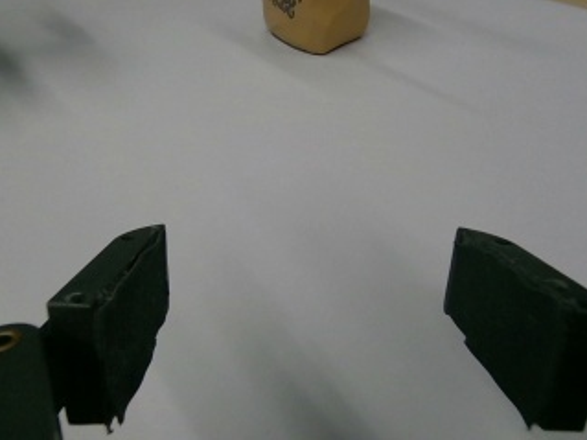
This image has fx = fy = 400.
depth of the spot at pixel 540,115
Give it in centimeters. 24.6
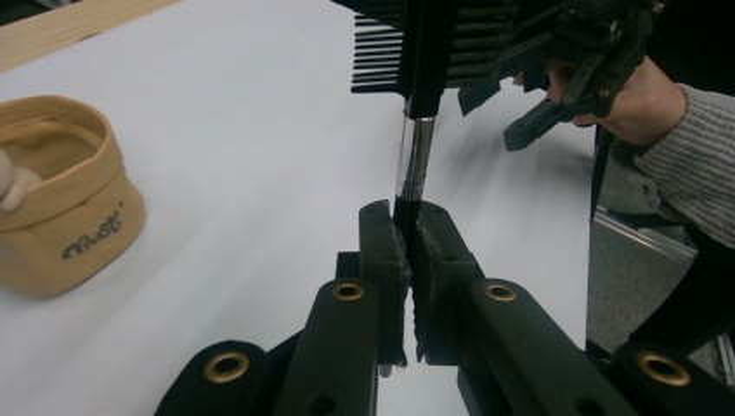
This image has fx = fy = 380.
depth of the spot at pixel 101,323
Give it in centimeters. 20.9
